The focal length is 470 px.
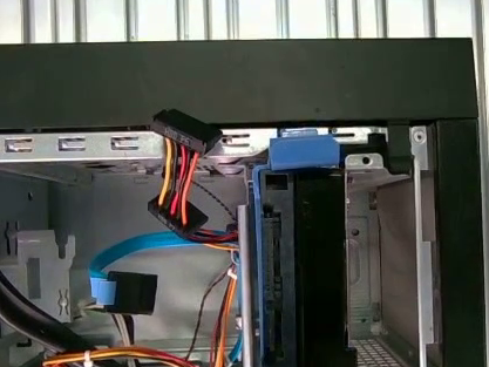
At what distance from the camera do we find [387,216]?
31.2cm

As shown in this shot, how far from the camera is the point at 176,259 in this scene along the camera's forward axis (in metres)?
0.365

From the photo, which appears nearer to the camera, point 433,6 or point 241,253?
point 241,253

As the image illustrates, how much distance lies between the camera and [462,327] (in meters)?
0.185

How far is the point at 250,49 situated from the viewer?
0.197 m

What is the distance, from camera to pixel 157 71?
7.78 inches

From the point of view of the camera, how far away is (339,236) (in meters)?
0.122

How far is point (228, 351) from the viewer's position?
29.5 centimetres

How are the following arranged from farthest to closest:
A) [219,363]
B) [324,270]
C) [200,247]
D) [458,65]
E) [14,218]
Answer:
[200,247] > [14,218] > [219,363] > [458,65] > [324,270]

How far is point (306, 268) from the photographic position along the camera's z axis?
0.122 m

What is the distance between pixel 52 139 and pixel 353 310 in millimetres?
253

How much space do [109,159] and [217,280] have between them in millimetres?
185

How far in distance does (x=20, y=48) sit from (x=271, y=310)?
0.154 metres

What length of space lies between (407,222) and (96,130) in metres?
0.169

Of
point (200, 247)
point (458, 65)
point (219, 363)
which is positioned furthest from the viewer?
point (200, 247)

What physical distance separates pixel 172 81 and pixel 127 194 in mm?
189

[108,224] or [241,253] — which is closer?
[241,253]

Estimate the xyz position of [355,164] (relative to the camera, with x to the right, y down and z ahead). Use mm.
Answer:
(50, -8, 208)

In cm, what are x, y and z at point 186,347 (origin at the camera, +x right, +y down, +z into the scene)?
(-4.5, 12.8, 35.7)

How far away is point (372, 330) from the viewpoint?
0.347 m

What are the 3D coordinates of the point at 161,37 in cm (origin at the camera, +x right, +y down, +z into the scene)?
(-6.6, -11.5, 38.4)

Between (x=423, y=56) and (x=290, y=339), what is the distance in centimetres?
13.6

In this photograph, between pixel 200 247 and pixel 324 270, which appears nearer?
pixel 324 270
